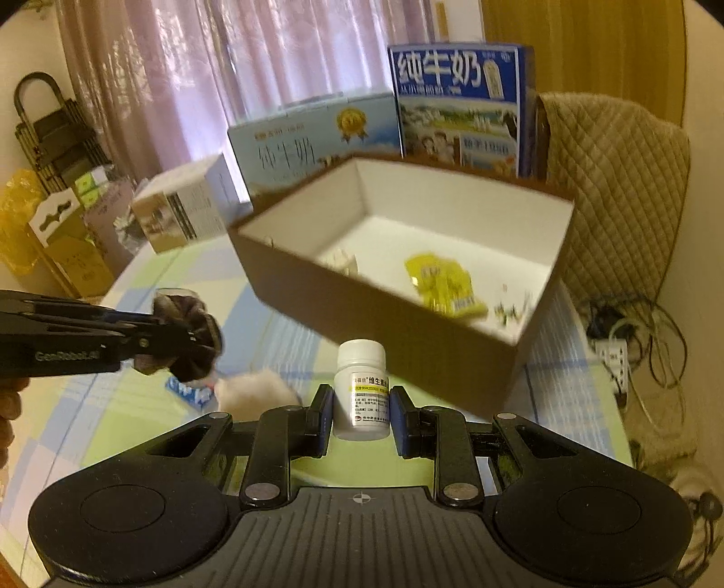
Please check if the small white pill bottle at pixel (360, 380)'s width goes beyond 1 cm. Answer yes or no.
Yes.
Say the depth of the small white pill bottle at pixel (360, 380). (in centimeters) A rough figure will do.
14 cm.
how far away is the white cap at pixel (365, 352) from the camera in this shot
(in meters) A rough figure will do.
0.15 m.
